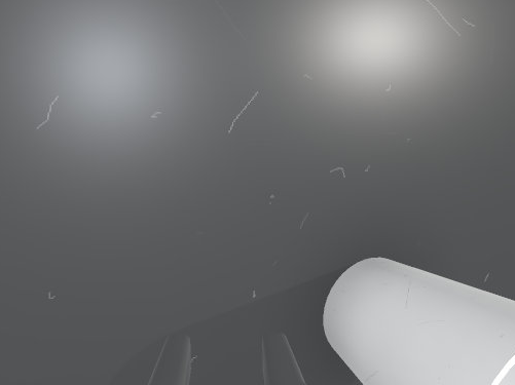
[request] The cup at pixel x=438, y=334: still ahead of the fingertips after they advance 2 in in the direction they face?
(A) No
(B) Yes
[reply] B
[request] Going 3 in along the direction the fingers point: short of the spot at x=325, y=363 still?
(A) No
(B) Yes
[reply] B
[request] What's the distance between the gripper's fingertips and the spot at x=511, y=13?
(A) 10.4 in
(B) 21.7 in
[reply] A
